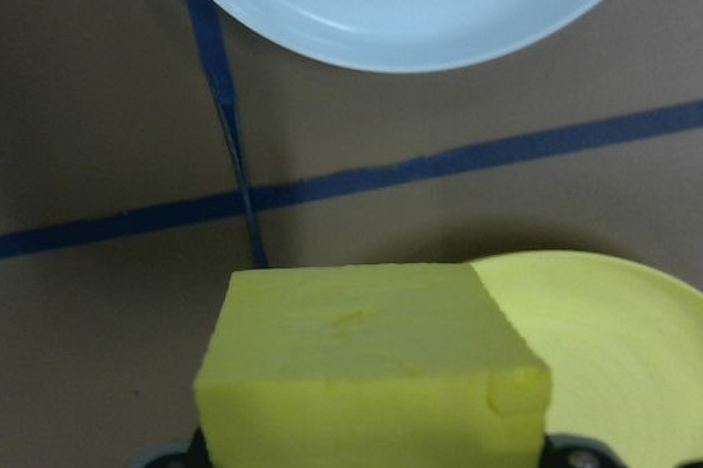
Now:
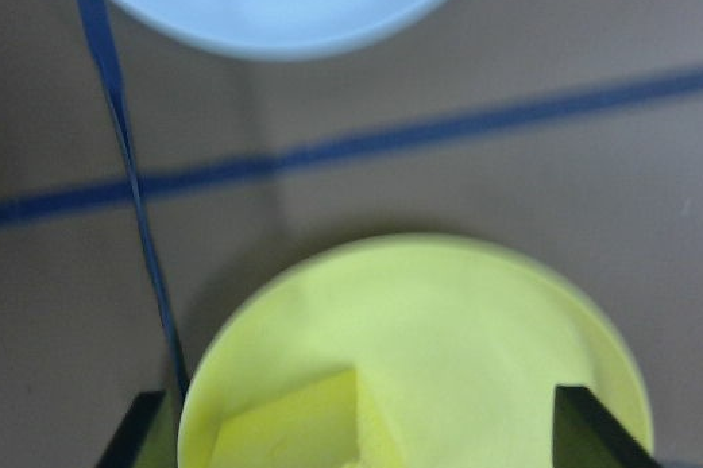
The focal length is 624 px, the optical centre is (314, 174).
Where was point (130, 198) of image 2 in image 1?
[242, 210]
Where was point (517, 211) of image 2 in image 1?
[641, 218]
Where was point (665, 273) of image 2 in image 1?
out of view
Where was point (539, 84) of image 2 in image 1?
[670, 88]
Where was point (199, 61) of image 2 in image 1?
[315, 70]
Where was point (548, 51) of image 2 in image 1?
[682, 54]
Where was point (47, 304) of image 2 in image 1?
[157, 315]
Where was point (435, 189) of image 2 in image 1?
[556, 197]
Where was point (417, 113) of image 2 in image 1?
[541, 120]
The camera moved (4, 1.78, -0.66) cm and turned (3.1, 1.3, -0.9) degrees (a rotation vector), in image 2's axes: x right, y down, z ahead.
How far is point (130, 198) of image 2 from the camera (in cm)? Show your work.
In image 1: (242, 210)
Lens distortion: small
Corrected for the turn = (242, 210) rotated by (-3.1, -1.3, 0.9) degrees = (226, 243)
Parallax in x = 226 - 130 = 96 px
Pixels from centre = 226 - 314 = -88 px
Depth = (focal length * move right - pixels from centre * move ahead) / parallax = (624 * 4 - (-88) * (-0.66)) / 96 = (2496 - 58.08) / 96 = 2437.92 / 96 = 25.4 cm
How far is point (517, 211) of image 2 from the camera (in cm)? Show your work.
In image 1: (641, 218)
Lens distortion: small
Corrected for the turn = (641, 218) rotated by (-3.1, -1.3, 0.9) degrees = (624, 256)
Parallax in x = 624 - 517 = 107 px
Pixels from centre = 624 - 314 = 310 px
Depth = (focal length * move right - pixels from centre * move ahead) / parallax = (624 * 4 - 310 * (-0.66)) / 107 = (2496 - (-204.6)) / 107 = 2700.6 / 107 = 25.2 cm
